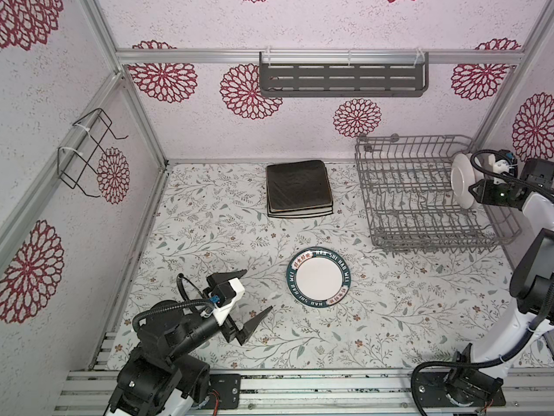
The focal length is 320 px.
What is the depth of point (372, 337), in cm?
83.4
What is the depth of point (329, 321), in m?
0.858
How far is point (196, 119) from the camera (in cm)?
113.7
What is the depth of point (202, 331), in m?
0.587
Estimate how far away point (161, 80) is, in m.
1.014
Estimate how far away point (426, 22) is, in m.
0.894
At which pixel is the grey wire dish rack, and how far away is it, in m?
(406, 182), 1.180 m
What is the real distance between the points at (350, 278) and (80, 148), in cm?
76.7
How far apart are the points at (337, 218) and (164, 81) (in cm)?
70.4
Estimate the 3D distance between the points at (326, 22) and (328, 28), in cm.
1.5
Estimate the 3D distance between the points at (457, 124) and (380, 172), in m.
0.317
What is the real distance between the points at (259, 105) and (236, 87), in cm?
9.7
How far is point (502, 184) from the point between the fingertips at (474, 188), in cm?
11.8
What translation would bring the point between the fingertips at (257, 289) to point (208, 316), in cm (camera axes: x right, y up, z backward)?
-7.3, -1.4, 10.9
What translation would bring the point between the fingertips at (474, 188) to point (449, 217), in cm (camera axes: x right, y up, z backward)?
-2.0, -9.4, -11.6
